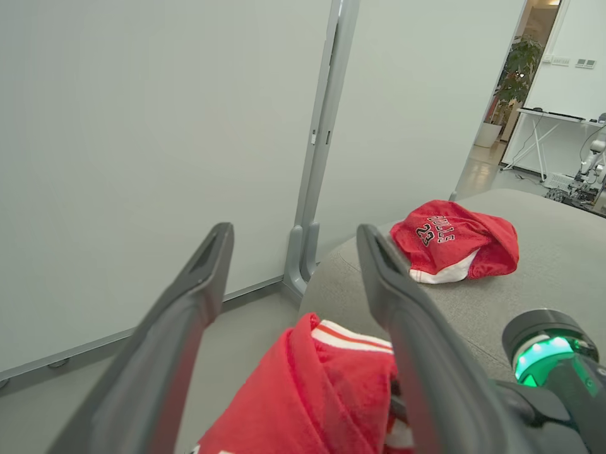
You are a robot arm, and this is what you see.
1. Say the depth of the spot at x=550, y=185. Answer in m. Format: JSON
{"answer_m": 3.26}
2. Where along the depth axis is the spot at x=502, y=145, counting from the camera, in m? Format: JSON
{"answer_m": 3.93}
3. How far away from the viewer does the spot at x=588, y=145 sit, in m? Format: JSON
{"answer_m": 2.10}
4. Check which of the spot at x=206, y=107 and the spot at x=339, y=41 is farther from the camera. Format: JSON
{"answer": "spot at x=339, y=41"}
5. Which object lies further away from the lens, the spot at x=93, y=151 or the spot at x=581, y=115? Format: JSON
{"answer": "spot at x=581, y=115"}
